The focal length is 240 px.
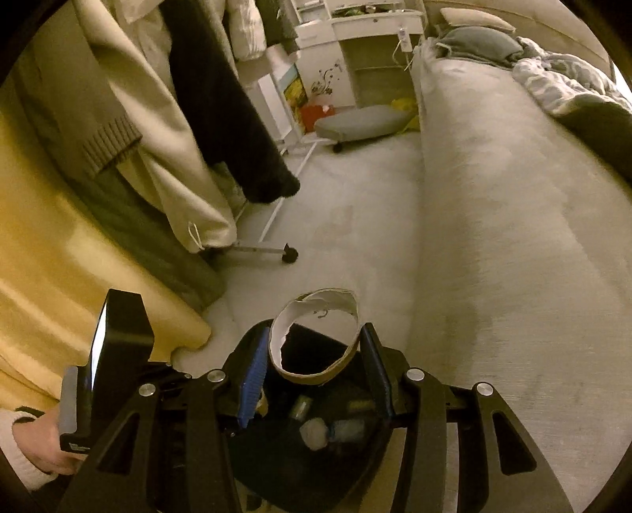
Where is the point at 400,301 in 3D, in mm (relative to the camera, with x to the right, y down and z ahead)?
(205, 86, 565)

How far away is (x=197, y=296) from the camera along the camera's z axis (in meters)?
0.669

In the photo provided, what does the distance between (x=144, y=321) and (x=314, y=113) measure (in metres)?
1.413

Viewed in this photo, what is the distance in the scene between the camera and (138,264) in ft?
1.530

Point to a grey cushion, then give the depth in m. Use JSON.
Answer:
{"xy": [360, 122], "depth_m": 0.985}

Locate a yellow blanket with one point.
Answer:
(59, 276)

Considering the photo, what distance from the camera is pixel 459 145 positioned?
0.248m

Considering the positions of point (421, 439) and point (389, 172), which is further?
point (389, 172)

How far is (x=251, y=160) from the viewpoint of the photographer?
0.399 metres

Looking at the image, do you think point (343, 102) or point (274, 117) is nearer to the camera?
point (274, 117)

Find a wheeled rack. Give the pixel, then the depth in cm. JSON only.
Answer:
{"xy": [269, 251], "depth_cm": 72.7}

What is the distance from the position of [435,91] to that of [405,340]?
634 mm

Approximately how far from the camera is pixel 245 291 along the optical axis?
723 millimetres

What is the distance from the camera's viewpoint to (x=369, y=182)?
85.7 cm

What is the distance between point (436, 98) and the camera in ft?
1.455

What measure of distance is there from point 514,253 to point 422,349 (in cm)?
11.8

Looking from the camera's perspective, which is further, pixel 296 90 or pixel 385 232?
pixel 296 90

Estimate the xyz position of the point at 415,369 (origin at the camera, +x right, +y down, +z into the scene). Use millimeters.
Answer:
(35, 37, 76)

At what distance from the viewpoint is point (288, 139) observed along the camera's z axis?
3.755 ft

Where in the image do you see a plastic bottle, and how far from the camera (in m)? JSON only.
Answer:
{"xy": [348, 428], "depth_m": 0.401}

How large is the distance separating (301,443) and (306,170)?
1.003 meters
